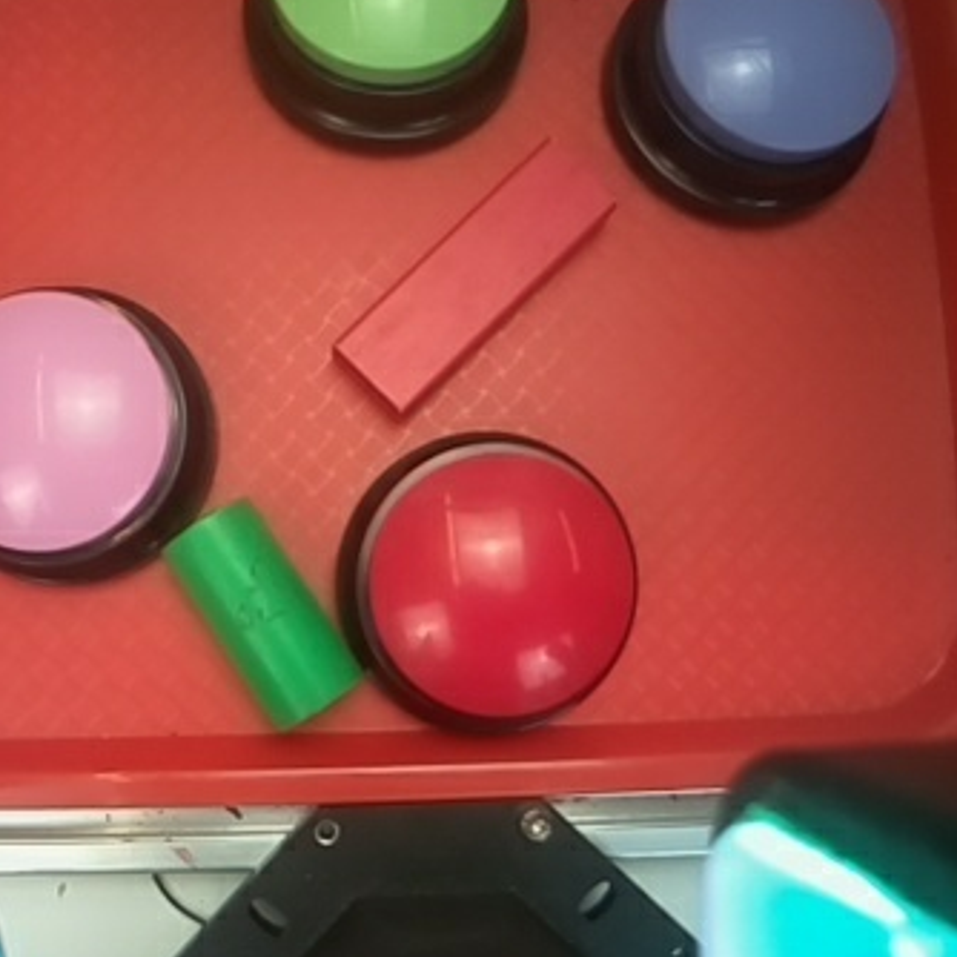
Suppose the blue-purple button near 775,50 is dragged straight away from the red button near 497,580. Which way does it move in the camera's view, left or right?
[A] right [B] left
[A]

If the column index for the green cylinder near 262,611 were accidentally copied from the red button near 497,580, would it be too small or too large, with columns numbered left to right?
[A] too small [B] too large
[B]

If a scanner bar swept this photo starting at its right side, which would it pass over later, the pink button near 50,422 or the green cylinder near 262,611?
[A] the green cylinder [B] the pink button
[B]

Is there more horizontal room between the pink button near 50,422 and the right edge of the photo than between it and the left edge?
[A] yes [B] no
[A]

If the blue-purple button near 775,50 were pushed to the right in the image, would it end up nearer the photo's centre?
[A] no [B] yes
[A]

